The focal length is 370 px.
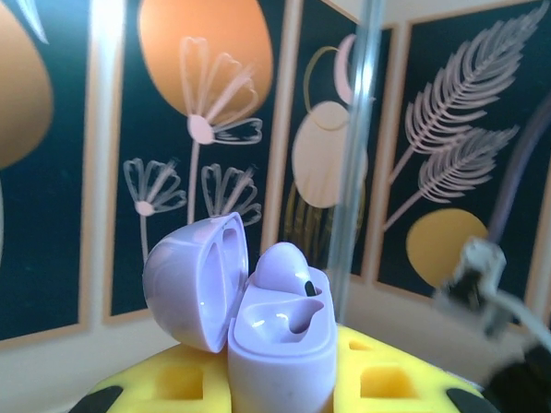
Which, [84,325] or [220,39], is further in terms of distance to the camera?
[220,39]

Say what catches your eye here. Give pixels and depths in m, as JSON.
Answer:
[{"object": "case", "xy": [281, 359], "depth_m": 0.058}]

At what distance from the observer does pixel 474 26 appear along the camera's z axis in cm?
74.3

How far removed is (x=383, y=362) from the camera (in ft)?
0.23

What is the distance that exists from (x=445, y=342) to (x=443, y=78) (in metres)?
0.57

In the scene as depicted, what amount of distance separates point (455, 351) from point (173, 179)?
0.68 meters

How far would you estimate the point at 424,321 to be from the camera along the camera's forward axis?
31.98 inches

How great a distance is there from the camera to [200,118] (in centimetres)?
61.2

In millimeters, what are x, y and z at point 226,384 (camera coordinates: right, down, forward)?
(-9, 31, 63)

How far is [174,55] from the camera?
56.3 centimetres

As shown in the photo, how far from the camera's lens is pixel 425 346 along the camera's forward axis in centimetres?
80.6

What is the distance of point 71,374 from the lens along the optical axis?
0.52m

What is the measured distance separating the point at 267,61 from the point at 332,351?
0.70m

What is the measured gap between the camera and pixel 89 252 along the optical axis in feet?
1.68

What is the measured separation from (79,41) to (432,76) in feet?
2.25

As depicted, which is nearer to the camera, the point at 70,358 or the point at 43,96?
the point at 43,96

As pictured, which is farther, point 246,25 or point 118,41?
point 246,25

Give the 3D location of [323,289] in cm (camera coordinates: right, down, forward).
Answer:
(1.1, 1.8, 8.0)
